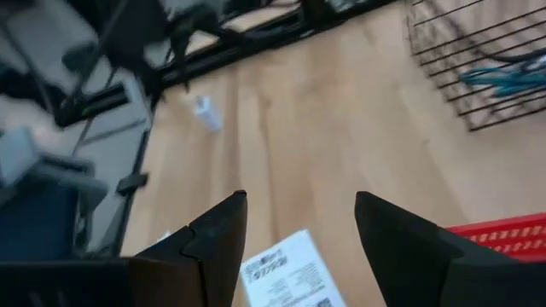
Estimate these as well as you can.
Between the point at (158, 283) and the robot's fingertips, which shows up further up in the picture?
the robot's fingertips

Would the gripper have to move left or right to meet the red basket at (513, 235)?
right

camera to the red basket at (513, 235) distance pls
8.2 in

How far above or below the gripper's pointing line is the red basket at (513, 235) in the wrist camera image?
down 3.0 in

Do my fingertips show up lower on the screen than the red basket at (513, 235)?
no

